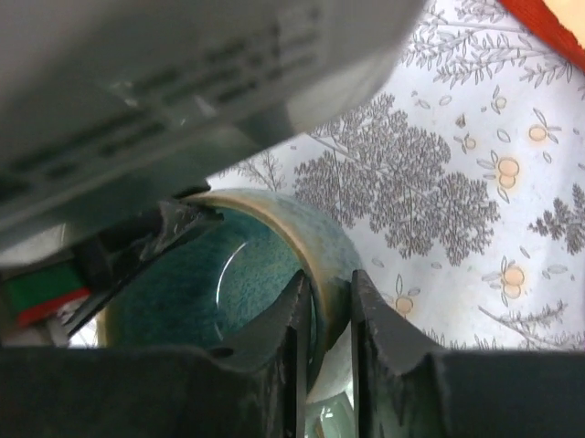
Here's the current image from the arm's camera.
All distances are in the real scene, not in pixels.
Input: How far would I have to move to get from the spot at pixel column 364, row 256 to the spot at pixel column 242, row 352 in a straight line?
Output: About 167 mm.
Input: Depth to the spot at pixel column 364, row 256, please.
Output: About 230 mm.
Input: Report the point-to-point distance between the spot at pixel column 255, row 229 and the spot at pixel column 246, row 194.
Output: About 41 mm.
